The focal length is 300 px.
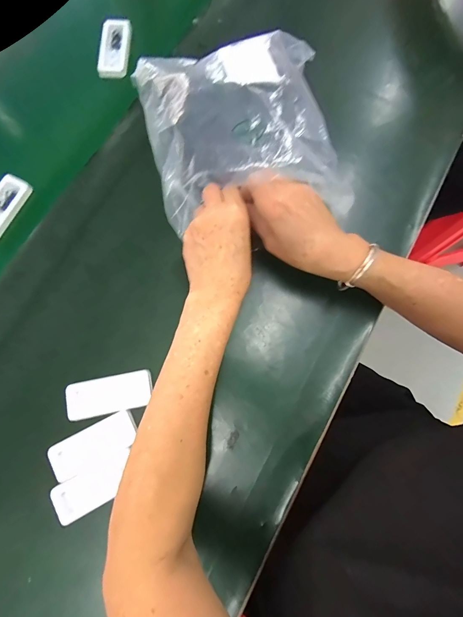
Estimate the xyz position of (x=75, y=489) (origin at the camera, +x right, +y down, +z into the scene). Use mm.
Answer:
(-163, 189, 309)

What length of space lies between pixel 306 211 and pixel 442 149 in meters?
0.24

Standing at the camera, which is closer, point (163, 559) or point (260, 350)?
point (163, 559)

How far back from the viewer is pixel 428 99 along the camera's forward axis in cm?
42.0

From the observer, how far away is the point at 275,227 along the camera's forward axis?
0.977ft

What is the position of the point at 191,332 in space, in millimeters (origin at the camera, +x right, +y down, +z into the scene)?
(-36, 21, 268)

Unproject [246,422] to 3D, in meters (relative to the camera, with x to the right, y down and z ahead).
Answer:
(0.017, 0.121, 0.317)

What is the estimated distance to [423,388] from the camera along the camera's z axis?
1.11 meters

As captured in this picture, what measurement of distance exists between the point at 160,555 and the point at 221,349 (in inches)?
5.92

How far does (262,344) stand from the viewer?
13.09 inches

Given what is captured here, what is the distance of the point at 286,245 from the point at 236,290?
0.07 m

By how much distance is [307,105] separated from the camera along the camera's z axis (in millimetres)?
326

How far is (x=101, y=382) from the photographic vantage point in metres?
0.32

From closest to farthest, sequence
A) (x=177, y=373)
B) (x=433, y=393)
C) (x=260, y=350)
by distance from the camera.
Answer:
1. (x=177, y=373)
2. (x=260, y=350)
3. (x=433, y=393)

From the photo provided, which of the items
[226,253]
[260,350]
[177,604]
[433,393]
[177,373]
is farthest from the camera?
[433,393]

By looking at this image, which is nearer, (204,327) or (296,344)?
(204,327)

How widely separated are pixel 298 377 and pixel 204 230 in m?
0.18

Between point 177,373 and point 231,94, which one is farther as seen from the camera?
point 231,94

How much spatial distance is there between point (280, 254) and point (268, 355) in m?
0.11

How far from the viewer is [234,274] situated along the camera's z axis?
0.932ft

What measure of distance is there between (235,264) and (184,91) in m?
0.18

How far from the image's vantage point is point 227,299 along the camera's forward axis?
280mm

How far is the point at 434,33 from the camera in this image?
43.7 centimetres
